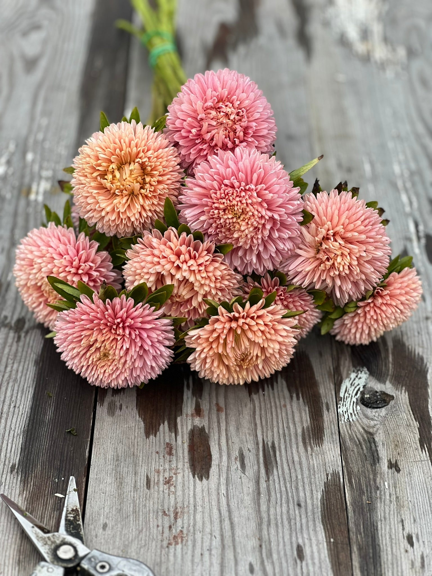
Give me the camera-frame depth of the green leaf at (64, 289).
Around 54.2 cm.
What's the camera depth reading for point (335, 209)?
The camera is 53.6 cm from point (335, 209).
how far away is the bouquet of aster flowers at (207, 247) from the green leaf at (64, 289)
That's roughly 10.0 cm.
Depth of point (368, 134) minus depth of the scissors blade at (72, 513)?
Point (368, 134) is farther by 25.5 cm.
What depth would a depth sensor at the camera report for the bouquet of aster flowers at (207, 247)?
It's about 52.4 cm away.
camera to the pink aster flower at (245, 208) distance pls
About 51.2 cm from the camera.
